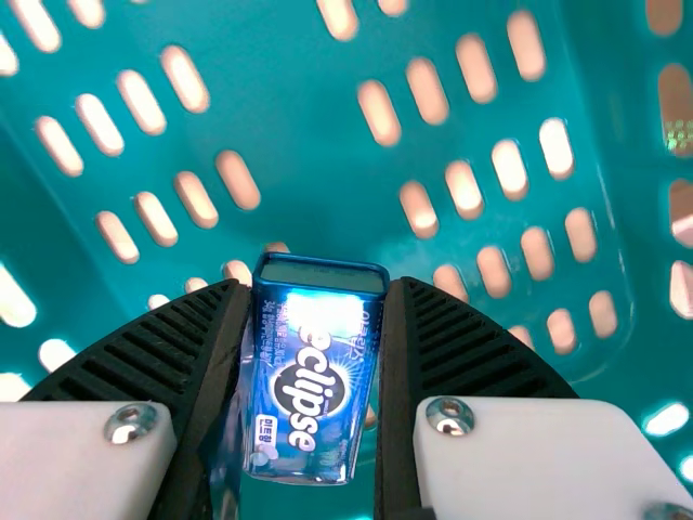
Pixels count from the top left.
**Question:** Okay, the glossy blue box @ 316,308 versus the basket @ 492,148: which one's closer to the camera?
**Answer:** the glossy blue box

**Question:** The glossy blue box @ 316,308 less wide than 50 millimetres? (yes/no)
**Answer:** yes

**Question:** How long is the glossy blue box @ 316,308 at its longest point?
**Answer:** 72 millimetres

